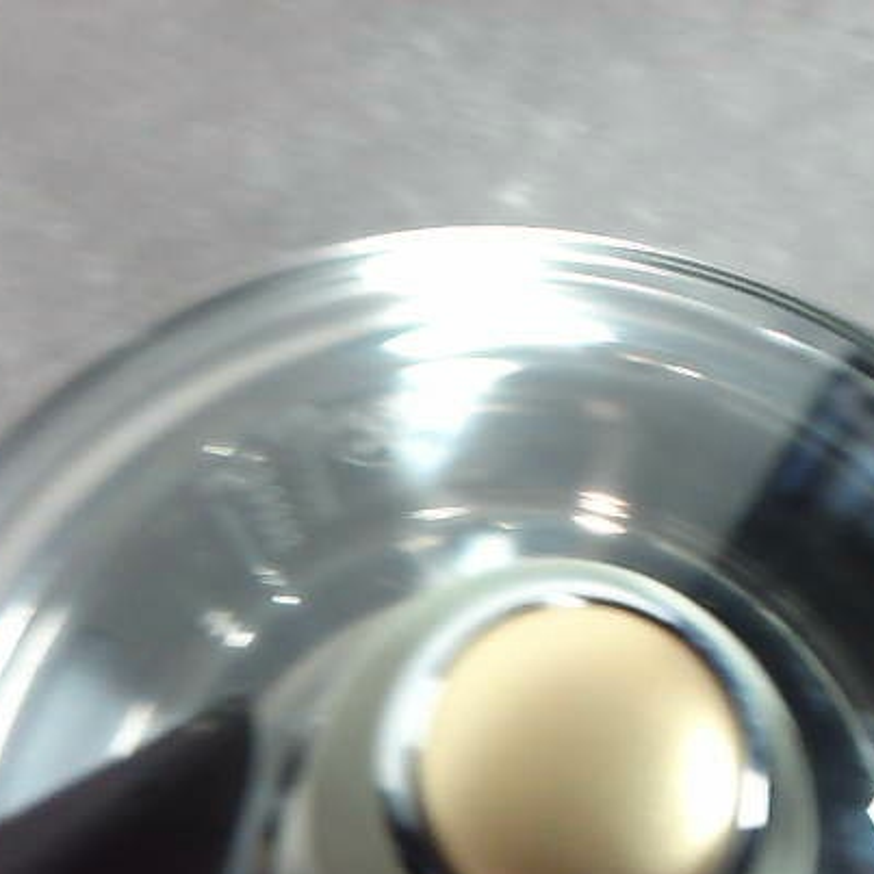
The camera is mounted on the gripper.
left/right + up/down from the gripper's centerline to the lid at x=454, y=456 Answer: Shift it 2.6 cm left and 1.0 cm up.
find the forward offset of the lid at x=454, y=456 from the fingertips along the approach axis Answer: About 9.0 cm, forward only.
